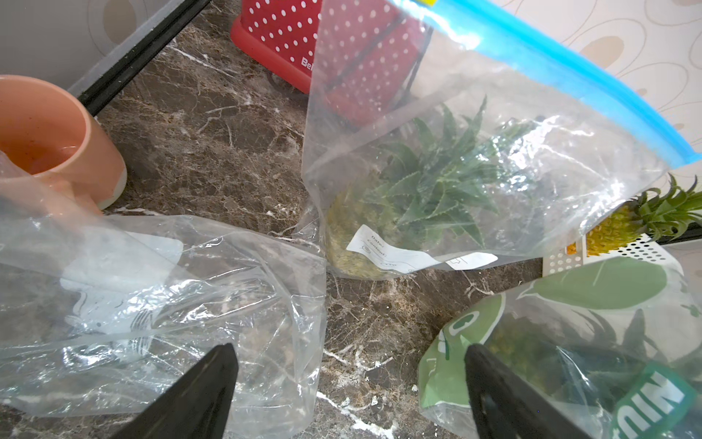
(1) Ignoring left-right and up-down, how far ahead of the fingers along the tool axis is the bag @ (x=479, y=157)?
[A] 12.5 cm
[B] 23.1 cm
[C] 42.8 cm
[D] 6.7 cm
Solution: D
(2) Whether the bag @ (x=479, y=157) is to the gripper's right.
[A] Yes
[B] No
Solution: A
(3) For the gripper to line up with the bag @ (x=479, y=157), what vertical move in the tool frame is needed?
[A] down: 5.7 cm
[B] up: 5.7 cm
Solution: B
